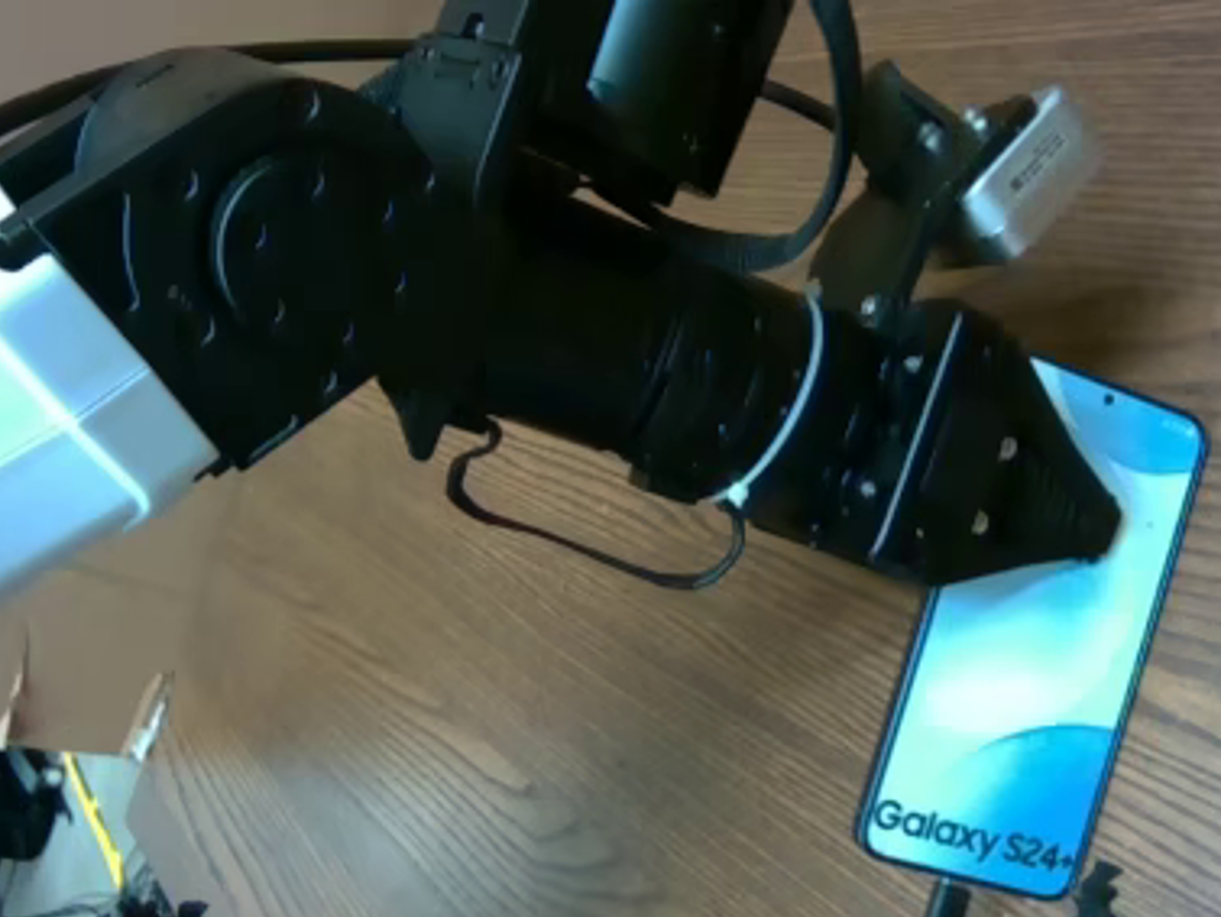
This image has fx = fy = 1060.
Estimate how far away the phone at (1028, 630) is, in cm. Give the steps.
True size ≈ 6.7 cm
Endpoints: (928, 600), (1142, 666)
Size in pixels = √((1142 - 928)² + (666 - 600)²) = 224 px
Depth = focal length × true size / size in pixels = 1060 × 6.7 / 224 = 31.7 cm
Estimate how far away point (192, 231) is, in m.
0.19
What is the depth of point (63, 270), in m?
0.18
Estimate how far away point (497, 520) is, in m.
0.58
